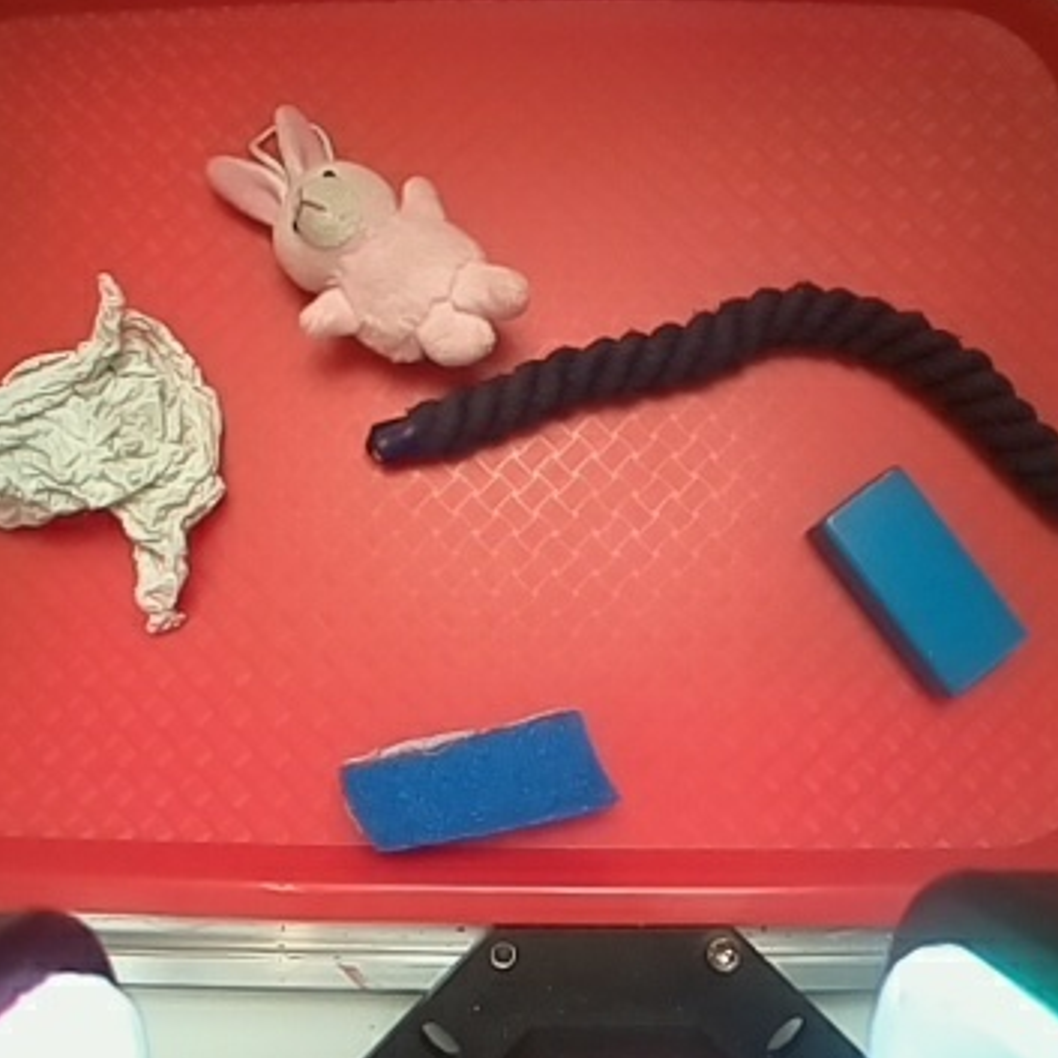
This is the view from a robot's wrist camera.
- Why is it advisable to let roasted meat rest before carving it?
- Resting allows the juices to redistribute, so that the meat remains moist when it is carved.
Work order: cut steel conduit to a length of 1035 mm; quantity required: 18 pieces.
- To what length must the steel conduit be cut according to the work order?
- 1035 mm.
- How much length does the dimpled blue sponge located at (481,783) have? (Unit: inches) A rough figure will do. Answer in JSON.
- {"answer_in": 3}
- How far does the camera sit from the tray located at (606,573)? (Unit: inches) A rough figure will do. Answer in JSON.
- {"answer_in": 13}
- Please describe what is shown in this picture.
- A pink plush rabbit, a dark twisted rope, a crumpled pale piece of material and two blue rectangular items lie on a red textured tray, with parts of a robotic gripper visible at the bottom edge.
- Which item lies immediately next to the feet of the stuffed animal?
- The dark braided rope.
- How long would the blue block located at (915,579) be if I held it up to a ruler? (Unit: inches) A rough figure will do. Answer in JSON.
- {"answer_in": 3}
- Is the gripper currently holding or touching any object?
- The gripper does not appear to be holding anything.
